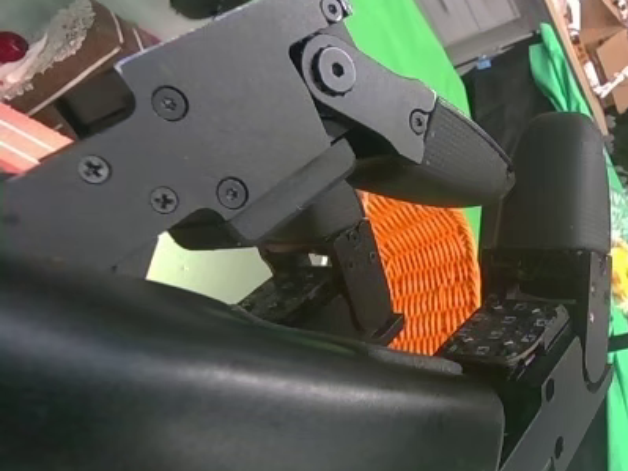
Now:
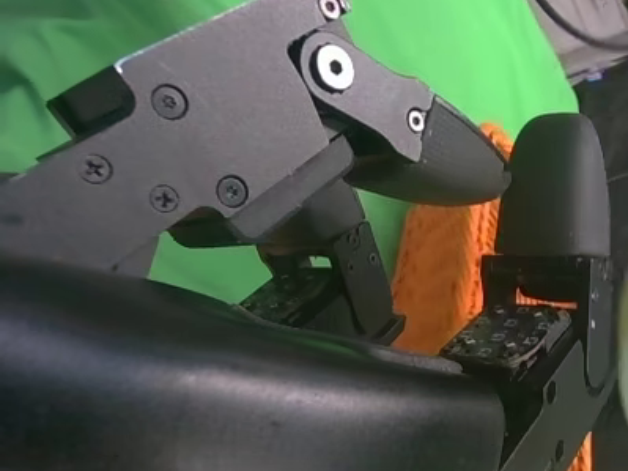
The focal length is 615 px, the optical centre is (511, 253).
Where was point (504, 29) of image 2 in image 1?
[385, 20]
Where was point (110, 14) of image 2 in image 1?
out of view
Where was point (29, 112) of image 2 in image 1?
out of view
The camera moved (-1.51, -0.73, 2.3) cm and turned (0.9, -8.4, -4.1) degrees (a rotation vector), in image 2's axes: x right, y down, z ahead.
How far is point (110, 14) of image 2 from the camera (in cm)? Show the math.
Match in image 1: out of view, so can't triangulate
Depth ~ 28.5 cm
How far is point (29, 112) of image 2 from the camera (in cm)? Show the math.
Match in image 1: out of view, so can't triangulate
Depth ~ 24.0 cm
